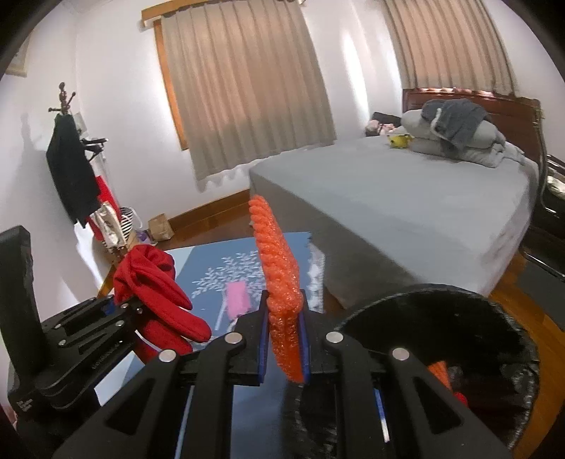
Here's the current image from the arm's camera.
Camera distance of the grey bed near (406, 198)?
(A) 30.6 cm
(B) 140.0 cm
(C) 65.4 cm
(C)
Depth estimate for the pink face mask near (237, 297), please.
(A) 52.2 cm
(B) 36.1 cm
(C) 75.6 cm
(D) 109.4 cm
(B)
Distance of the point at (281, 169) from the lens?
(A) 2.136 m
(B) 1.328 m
(B)
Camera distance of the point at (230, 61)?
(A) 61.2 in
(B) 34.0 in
(A)
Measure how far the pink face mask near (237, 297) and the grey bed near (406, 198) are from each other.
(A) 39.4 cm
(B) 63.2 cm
(B)
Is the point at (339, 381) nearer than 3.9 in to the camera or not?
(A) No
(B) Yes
(B)
